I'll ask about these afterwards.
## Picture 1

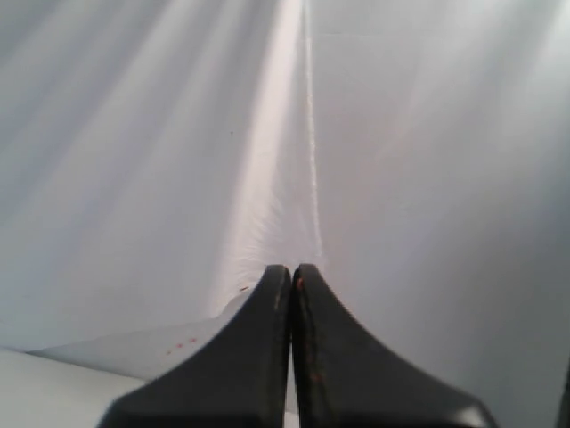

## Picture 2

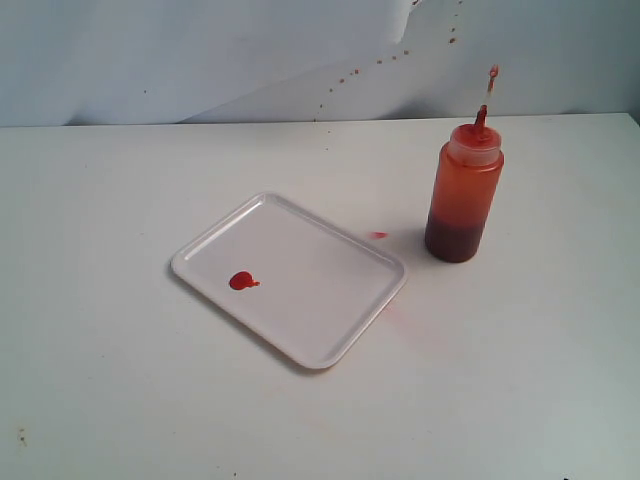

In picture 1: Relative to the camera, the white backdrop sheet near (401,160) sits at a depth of 71.0 cm.
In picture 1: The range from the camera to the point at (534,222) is 69.7 cm.
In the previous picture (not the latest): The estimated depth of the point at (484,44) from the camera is 66.9 cm.
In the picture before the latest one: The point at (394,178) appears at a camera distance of 71.6 cm.
